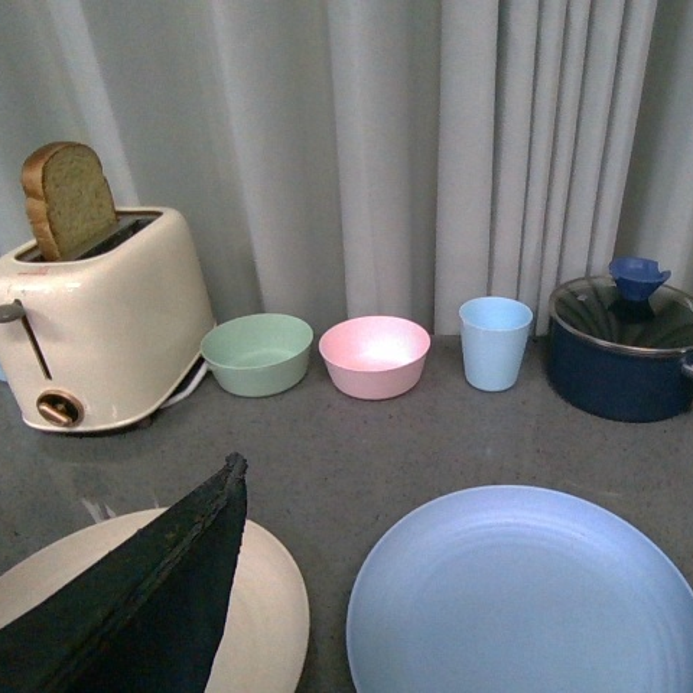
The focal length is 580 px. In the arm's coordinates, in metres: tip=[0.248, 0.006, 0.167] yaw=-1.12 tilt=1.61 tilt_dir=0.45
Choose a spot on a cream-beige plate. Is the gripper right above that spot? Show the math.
Cream-beige plate: at (263, 646)
Spot straight below the gripper: below the picture
Error right in the picture ≈ -0.119 m
Error up in the picture ≈ 0.150 m
Picture right, in the arm's axes = (cos(yaw), sin(yaw)) = (cos(-1.12), sin(-1.12)) = (0.436, -0.900)
Picture up, in the arm's axes = (-sin(yaw), cos(yaw)) = (0.900, 0.436)
Move = error right × picture right + error up × picture up = -0.119 × (0.436, -0.900) + 0.150 × (0.900, 0.436) = (0.083, 0.172) m
Target = tip + move = (0.248, 0.006) + (0.083, 0.172) = (0.331, 0.178) m
Distance to move = √(0.083² + 0.172²) = 0.191 m
Lined up (within 0.02 m)? 0.191 ≥ 0.02, so no
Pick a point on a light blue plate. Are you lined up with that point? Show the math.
Light blue plate: at (500, 588)
Spot straight below the gripper: below the picture
Error right in the picture ≈ 0.032 m
Error up in the picture ≈ 0.200 m
Picture right, in the arm's axes = (cos(yaw), sin(yaw)) = (cos(-1.12), sin(-1.12)) = (0.436, -0.900)
Picture up, in the arm's axes = (-sin(yaw), cos(yaw)) = (0.900, 0.436)
Move = error right × picture right + error up × picture up = 0.032 × (0.436, -0.900) + 0.200 × (0.900, 0.436) = (0.194, 0.058) m
Target = tip + move = (0.248, 0.006) + (0.194, 0.058) = (0.442, 0.064) m
Distance to move = √(0.194² + 0.058²) = 0.202 m
Lined up (within 0.02 m)? 0.202 ≥ 0.02, so no
